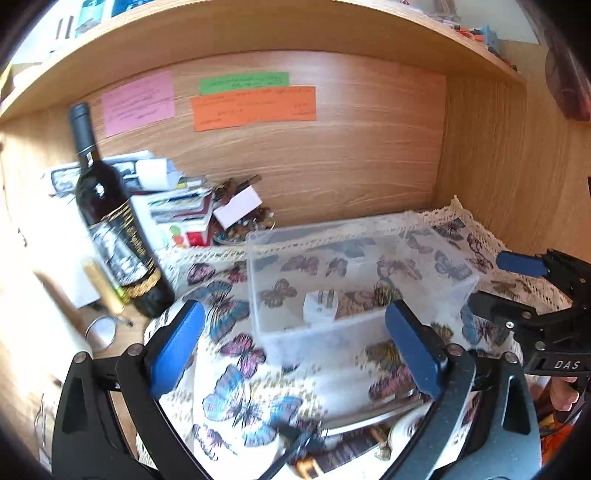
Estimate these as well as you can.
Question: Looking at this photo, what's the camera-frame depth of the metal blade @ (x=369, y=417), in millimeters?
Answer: 153 mm

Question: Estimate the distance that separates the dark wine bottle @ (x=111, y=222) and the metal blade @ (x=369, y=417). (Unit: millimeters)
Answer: 322 mm

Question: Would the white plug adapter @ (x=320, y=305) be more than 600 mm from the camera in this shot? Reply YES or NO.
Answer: NO

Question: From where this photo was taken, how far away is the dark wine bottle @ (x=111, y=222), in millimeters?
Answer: 180 mm

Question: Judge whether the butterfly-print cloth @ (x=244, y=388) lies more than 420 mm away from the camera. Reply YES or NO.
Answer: NO

